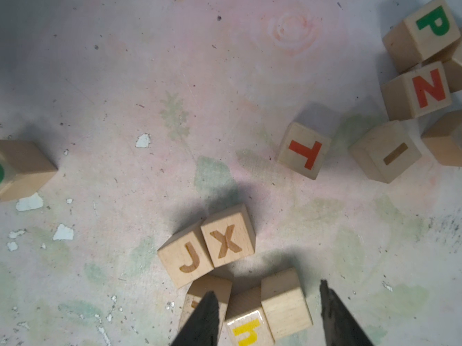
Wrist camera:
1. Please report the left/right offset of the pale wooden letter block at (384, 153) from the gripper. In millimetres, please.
right by 78 mm
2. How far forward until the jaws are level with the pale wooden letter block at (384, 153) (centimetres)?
approx. 8.5 cm
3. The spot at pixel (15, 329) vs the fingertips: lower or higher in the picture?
lower
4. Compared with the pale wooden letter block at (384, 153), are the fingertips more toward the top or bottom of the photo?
bottom
